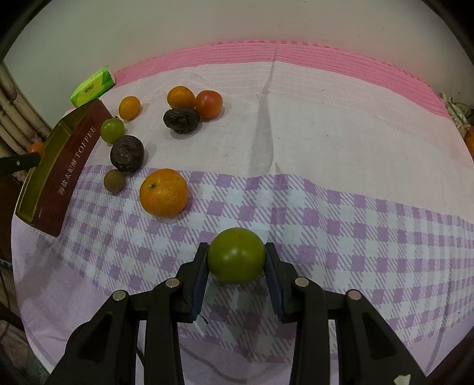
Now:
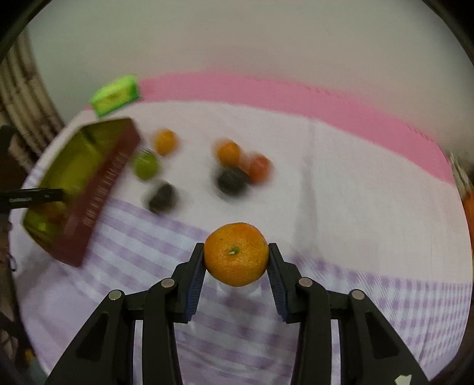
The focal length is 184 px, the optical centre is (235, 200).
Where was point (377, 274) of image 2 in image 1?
[369, 197]
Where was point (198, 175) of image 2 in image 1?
[157, 126]
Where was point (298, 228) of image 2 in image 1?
[254, 149]
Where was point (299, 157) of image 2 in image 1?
[256, 91]
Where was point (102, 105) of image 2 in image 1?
[80, 99]
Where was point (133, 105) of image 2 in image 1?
[107, 92]
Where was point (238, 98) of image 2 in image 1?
[200, 60]
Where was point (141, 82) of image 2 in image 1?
[117, 73]
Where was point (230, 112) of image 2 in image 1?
[191, 73]
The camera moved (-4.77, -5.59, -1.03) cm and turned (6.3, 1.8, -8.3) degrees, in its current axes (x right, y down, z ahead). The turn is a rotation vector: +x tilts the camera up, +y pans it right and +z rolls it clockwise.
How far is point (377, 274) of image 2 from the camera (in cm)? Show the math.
Same point in image 1: (369, 197)
Lens distortion: too large to triangulate
Estimated depth ≈ 14.7 cm
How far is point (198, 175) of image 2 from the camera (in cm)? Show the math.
Same point in image 1: (157, 126)
Lens distortion: too large to triangulate
Estimated depth ≈ 22.6 cm
